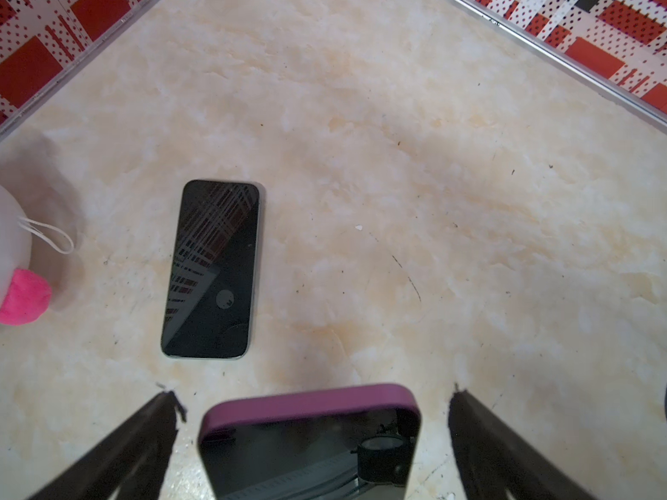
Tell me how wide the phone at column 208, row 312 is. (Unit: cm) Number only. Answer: 7.1
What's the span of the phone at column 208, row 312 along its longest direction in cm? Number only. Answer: 14.5
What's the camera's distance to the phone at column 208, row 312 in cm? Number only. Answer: 24.3
